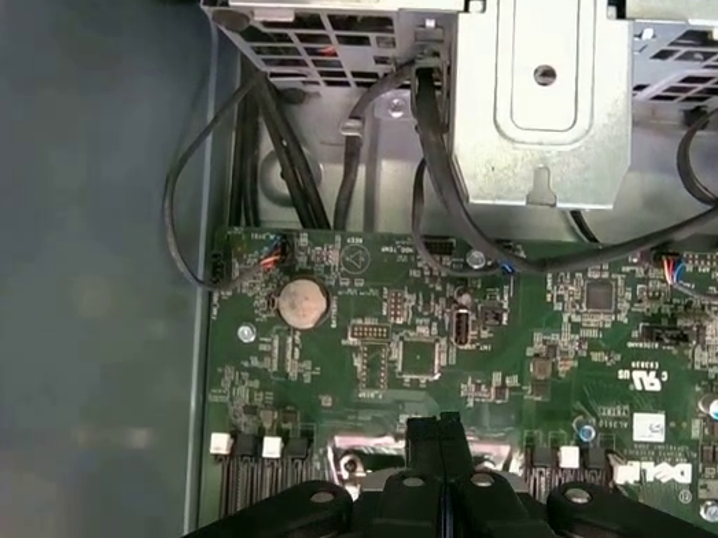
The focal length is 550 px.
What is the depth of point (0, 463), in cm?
11.8
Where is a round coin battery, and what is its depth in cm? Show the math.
Location: (302, 303)
Edges: (284, 321), (320, 285)
Apparent size = sqrt((320 - 284)^2 + (321 - 285)^2) = 51 px
Physical size: about 2.1 cm
Depth = focal length * physical size / apparent size = 550 * 2.1 / 51 = 22.6 cm
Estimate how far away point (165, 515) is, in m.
0.200
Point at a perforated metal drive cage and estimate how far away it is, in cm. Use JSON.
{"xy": [547, 56], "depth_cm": 14.7}
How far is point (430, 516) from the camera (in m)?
0.090
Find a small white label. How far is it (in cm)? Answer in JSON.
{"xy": [644, 427], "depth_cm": 22.3}
